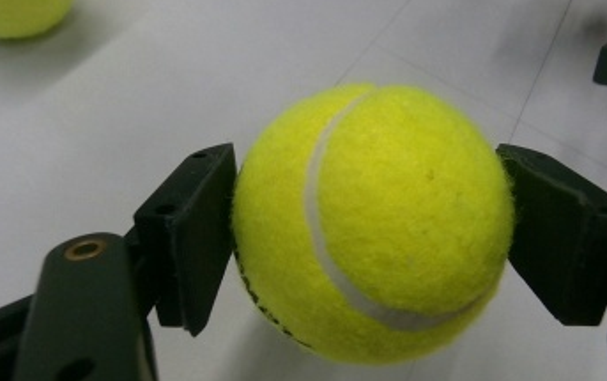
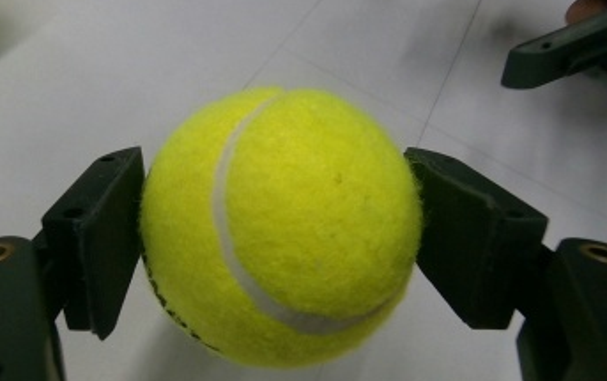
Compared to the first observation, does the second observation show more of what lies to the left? no
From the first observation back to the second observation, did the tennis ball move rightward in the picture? no
